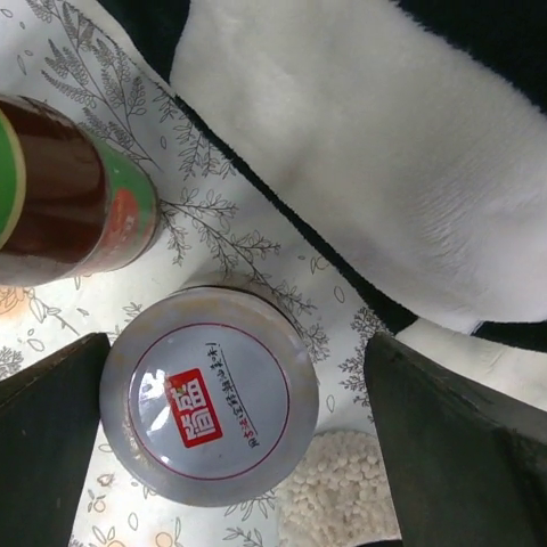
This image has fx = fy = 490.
* **the white-lidded dark jar at column 210, row 394 fingertip range:** 2.2 cm
